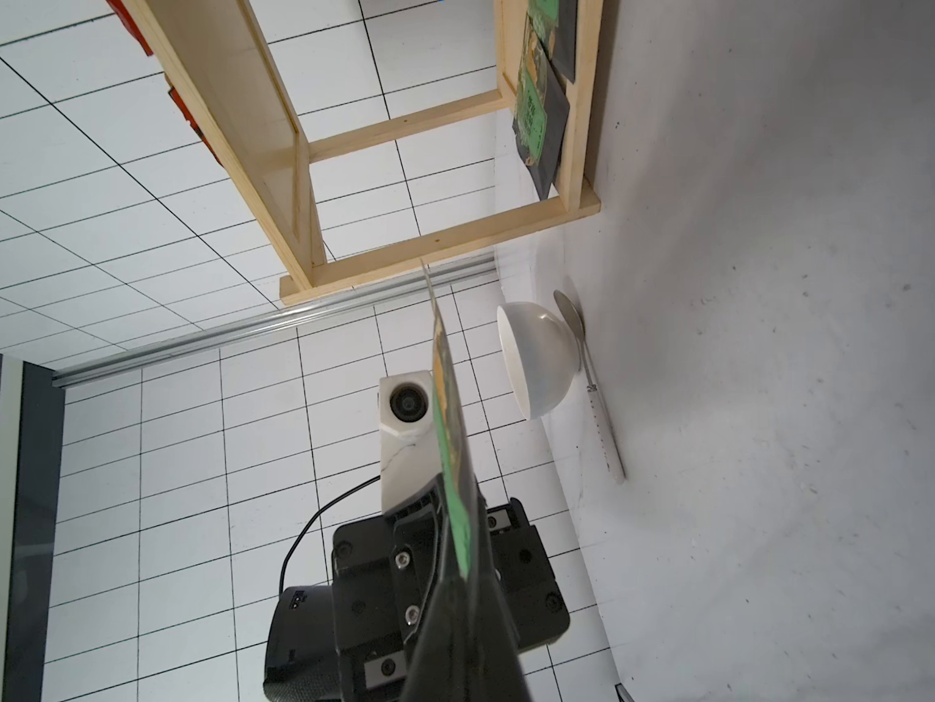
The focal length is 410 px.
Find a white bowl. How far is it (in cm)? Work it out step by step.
Pixel: (537, 361)
Edges: (528, 302), (554, 407)
Span in the image = sqrt((554 - 528)^2 + (407 - 302)^2) = 108 px
Real span ≈ 10.2 cm
Depth = focal length * real span / span in the image = 410 * 10.2 / 108 = 38.7 cm
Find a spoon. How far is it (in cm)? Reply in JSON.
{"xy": [597, 405], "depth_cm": 38.7}
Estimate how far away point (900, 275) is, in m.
0.112
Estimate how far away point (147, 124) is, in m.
0.439
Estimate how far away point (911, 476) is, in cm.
12.2
